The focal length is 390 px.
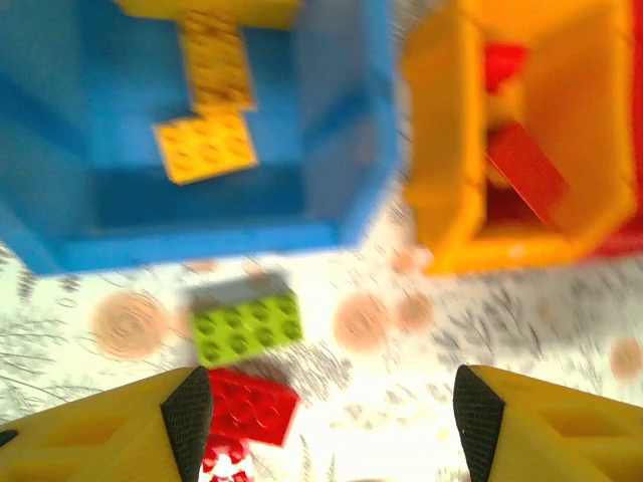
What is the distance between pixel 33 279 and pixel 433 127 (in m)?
0.25

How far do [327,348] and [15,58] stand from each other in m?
0.22

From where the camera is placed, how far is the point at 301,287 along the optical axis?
0.26 meters

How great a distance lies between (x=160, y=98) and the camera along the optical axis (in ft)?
0.76

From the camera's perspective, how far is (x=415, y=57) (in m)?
0.25

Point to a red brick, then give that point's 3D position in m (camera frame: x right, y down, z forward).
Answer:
(522, 166), at (0.117, -0.045, 0.229)

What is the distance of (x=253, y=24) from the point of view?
244mm

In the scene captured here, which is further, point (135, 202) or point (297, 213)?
point (297, 213)

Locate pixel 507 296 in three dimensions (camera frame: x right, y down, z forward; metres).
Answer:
(0.145, 0.044, 0.309)

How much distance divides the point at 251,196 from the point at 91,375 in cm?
14.1

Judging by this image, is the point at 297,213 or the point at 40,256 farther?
the point at 297,213

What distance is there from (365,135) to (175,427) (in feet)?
0.42

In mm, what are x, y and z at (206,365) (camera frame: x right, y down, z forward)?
(-69, 72, 226)

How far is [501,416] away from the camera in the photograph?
0.230 ft

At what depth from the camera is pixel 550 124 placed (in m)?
0.28

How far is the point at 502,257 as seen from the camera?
262mm

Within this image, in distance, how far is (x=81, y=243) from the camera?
173mm

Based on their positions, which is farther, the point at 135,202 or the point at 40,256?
the point at 135,202
